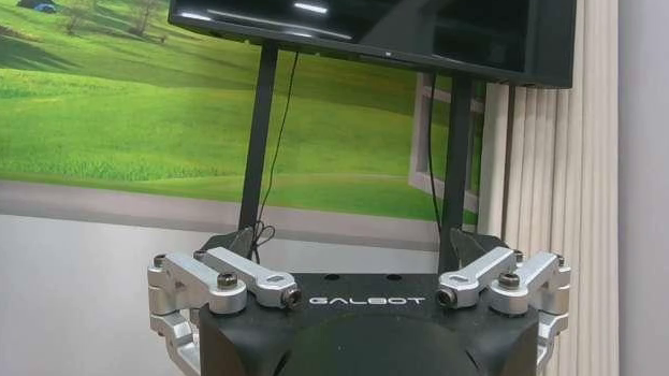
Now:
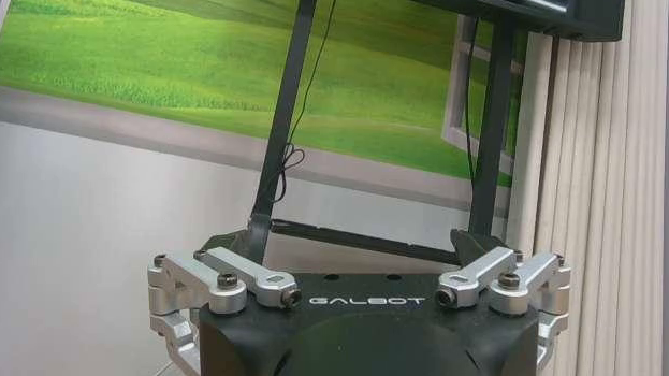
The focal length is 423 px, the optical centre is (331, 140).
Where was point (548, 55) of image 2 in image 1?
[505, 101]
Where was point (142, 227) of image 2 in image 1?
[126, 300]
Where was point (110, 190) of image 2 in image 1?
[90, 268]
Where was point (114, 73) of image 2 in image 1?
[82, 152]
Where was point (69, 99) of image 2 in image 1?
[39, 182]
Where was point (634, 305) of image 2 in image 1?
[591, 333]
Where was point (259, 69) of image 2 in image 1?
[226, 133]
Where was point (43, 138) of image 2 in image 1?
[17, 224]
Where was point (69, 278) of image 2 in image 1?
[59, 358]
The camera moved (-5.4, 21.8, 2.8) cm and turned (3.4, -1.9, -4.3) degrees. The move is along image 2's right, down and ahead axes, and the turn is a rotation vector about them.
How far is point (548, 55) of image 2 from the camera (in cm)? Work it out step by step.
Same point in image 1: (505, 101)
Lens distortion: small
With the camera's turn undone = (505, 101) rotated by (-3.4, 1.9, 4.3) degrees = (523, 140)
Disparity in y = 140 − 55 = 85 px
Pixels from centre = 140 − 140 = 0 px
Depth = (focal length × move down − pixels from centre × move ahead) ÷ disparity = (423 × 21.8 − 0 × 2.8) ÷ 85 = (9221.4 − 0) ÷ 85 = 9221.4 ÷ 85 = 108.5 cm
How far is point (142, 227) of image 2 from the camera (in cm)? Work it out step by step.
Same point in image 1: (126, 300)
Lens distortion: small
With the camera's turn undone = (126, 300) rotated by (-3.4, 1.9, 4.3) degrees = (126, 311)
Disparity in y = 311 − 227 = 84 px
Pixels from centre = 311 − 140 = 171 px
Depth = (focal length × move down − pixels from centre × move ahead) ÷ disparity = (423 × 21.8 − 171 × 2.8) ÷ 84 = (9221.4 − 478.8) ÷ 84 = 8742.6 ÷ 84 = 104.1 cm
